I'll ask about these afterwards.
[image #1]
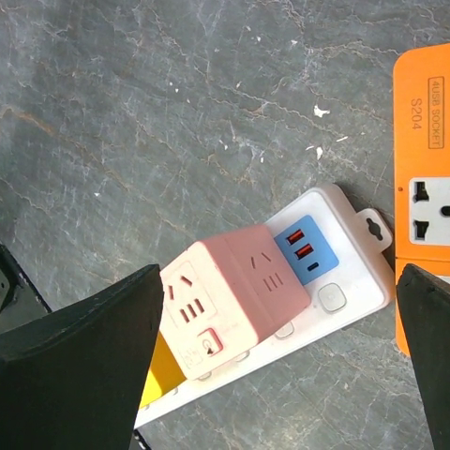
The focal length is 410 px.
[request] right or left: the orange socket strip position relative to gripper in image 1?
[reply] right
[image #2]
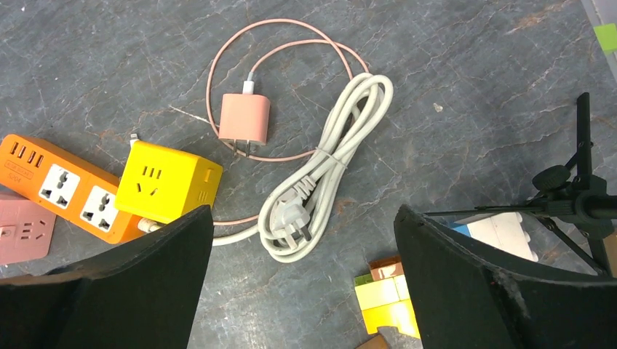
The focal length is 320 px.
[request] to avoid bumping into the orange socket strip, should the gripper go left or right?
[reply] right
